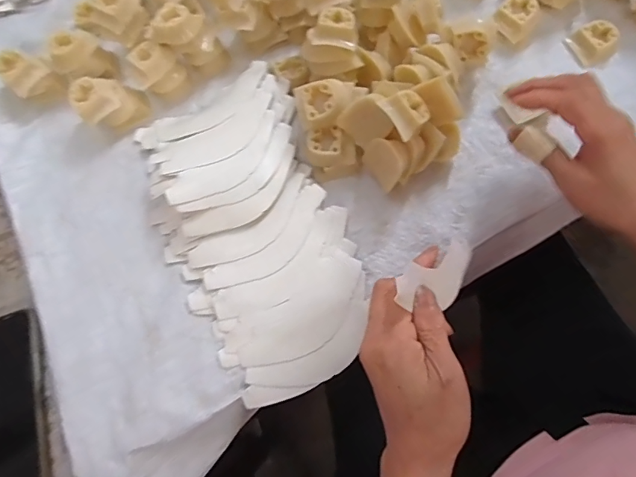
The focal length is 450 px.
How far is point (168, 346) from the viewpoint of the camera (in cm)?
37.3

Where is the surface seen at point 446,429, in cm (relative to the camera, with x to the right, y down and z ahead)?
(7.5, 10.8, 26.5)

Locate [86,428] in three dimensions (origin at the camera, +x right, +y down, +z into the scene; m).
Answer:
(-0.170, 0.138, 0.361)

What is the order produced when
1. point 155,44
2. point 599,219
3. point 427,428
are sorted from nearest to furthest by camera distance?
point 427,428 → point 599,219 → point 155,44

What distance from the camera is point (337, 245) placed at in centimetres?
37.7

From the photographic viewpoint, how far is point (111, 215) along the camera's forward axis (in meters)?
0.419

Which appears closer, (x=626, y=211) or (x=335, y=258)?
(x=626, y=211)

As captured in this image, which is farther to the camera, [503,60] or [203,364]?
[503,60]

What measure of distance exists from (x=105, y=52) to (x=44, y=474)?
14.88 inches

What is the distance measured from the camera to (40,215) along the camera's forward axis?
16.70 inches

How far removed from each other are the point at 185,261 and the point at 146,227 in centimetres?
5.5

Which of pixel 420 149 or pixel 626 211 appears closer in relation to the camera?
pixel 626 211

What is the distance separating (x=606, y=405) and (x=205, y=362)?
41.8 centimetres

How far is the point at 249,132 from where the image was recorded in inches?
15.37

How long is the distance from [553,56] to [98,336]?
19.15 inches

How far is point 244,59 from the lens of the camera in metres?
0.449

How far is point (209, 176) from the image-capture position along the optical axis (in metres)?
0.378

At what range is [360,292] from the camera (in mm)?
366

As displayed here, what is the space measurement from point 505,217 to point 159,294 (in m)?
0.301

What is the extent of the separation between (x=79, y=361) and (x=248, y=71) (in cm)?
29.5

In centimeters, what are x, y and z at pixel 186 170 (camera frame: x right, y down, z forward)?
(-10.9, -5.9, 38.1)

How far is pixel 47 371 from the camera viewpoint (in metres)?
0.382

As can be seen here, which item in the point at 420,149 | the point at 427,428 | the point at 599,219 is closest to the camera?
the point at 427,428
